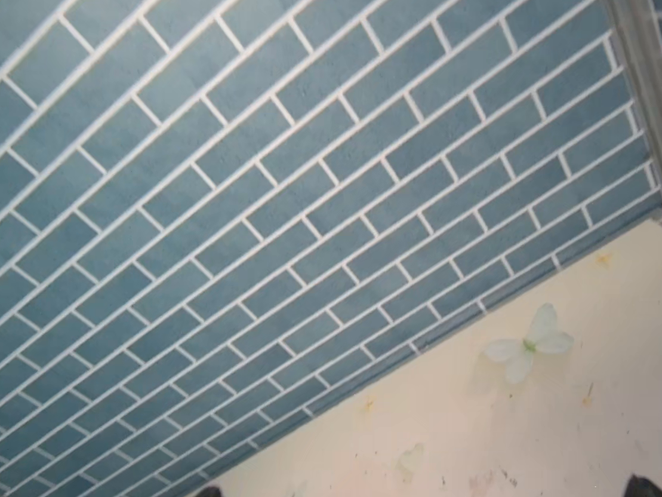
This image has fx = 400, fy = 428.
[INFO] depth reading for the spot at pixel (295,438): 65.5 cm.
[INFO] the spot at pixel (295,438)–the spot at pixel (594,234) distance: 53.9 cm.
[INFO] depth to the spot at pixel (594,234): 50.1 cm.
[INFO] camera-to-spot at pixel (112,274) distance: 61.4 cm.
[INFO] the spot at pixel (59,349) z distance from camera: 68.5 cm.
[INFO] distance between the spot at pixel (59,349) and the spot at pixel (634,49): 84.1 cm.
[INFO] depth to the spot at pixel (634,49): 38.2 cm.
